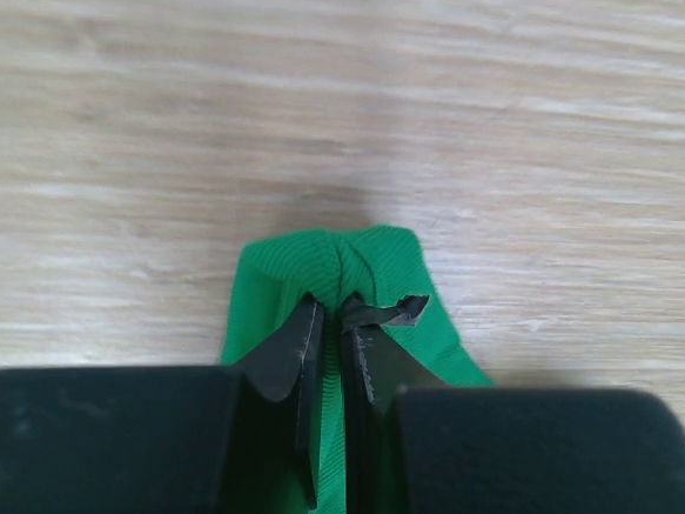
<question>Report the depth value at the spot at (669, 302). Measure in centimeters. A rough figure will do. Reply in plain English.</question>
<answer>From the lens, the spot at (669, 302) is about 20 centimeters away.</answer>
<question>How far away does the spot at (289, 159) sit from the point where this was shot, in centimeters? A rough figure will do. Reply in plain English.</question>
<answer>The estimated depth of the spot at (289, 159) from the camera is 17 centimeters.</answer>
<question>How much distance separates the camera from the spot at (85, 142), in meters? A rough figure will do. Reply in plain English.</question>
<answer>From the lens, the spot at (85, 142) is about 0.16 meters away.</answer>
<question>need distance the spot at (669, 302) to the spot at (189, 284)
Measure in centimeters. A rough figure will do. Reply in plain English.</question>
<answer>Going straight from the spot at (669, 302) to the spot at (189, 284) covers 20 centimeters.</answer>
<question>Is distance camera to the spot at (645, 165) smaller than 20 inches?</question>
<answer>yep</answer>
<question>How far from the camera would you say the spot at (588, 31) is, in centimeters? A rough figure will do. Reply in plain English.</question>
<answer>The depth of the spot at (588, 31) is 17 centimeters.</answer>
